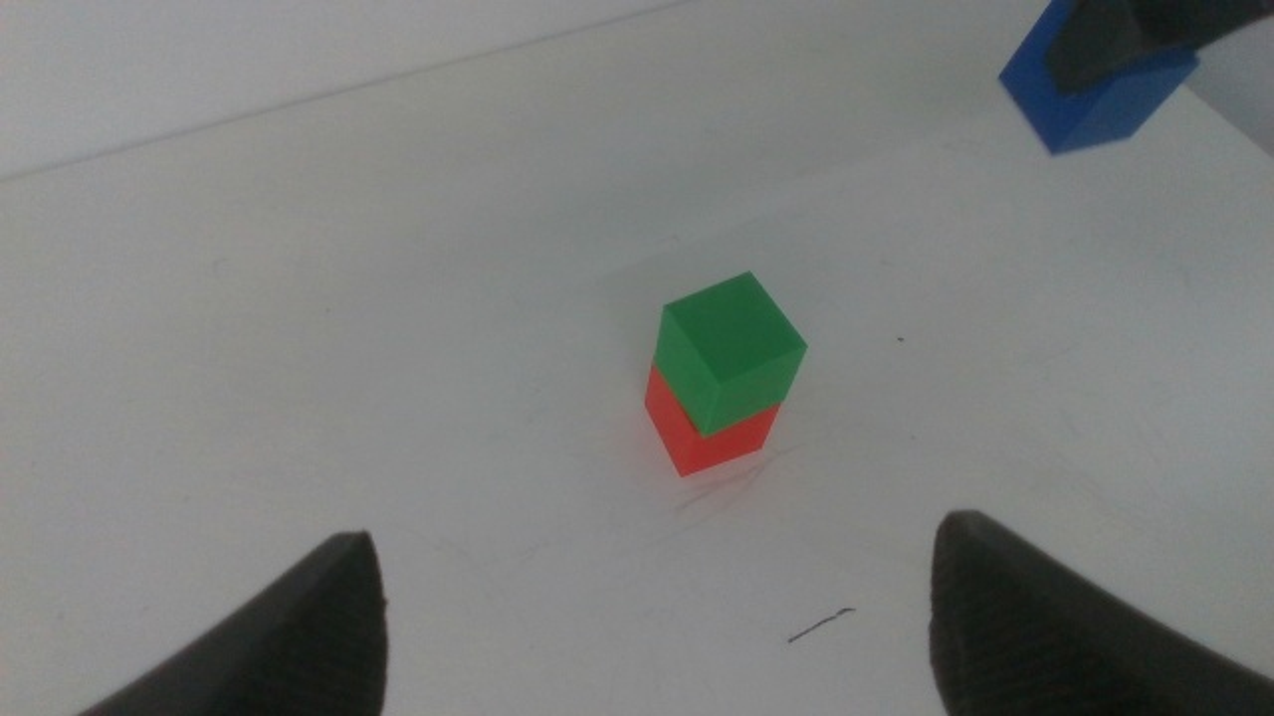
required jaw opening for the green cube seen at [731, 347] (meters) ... 0.065
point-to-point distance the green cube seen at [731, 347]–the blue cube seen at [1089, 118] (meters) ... 0.177
